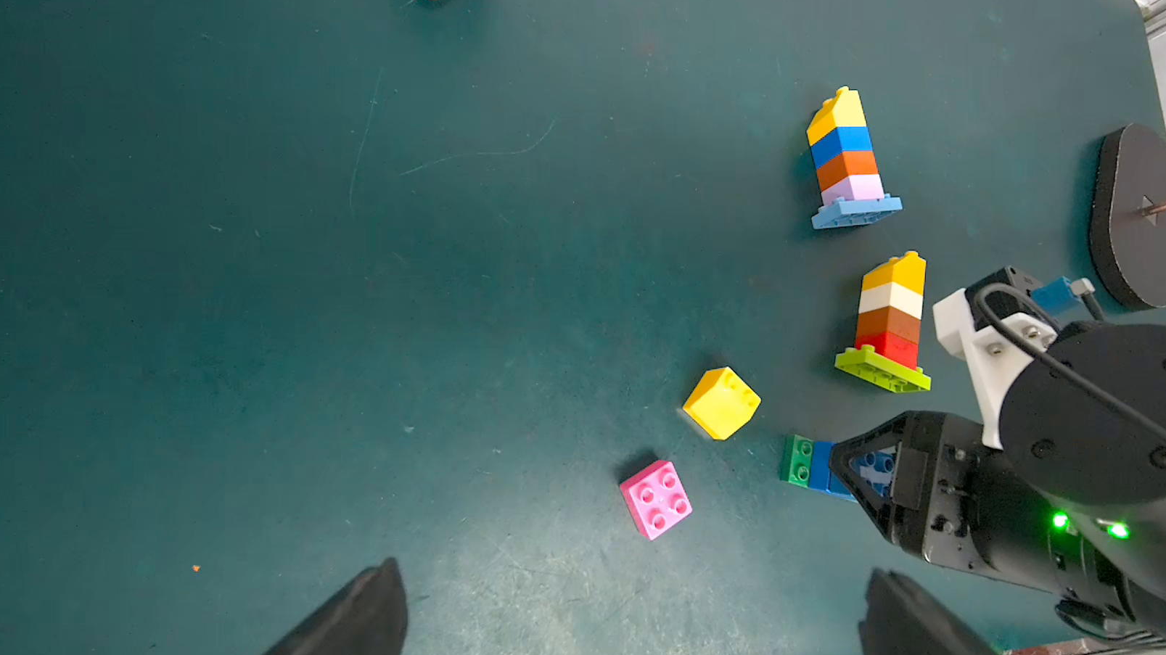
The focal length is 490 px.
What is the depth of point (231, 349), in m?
0.248
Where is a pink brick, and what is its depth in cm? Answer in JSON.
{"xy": [654, 498], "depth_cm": 28.5}
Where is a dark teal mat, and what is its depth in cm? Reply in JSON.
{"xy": [247, 281], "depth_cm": 25.5}
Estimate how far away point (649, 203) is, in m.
0.339
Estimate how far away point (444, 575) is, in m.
0.262
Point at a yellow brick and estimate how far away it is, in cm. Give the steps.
Pixel: (721, 403)
Edge pixels: (699, 428), (742, 379)
Apparent span = sqrt((742 - 699)^2 + (428 - 379)^2) = 65 px
Actual span: about 4.0 cm
Depth = focal length * actual span / apparent span = 490 * 4.0 / 65 = 30.2 cm
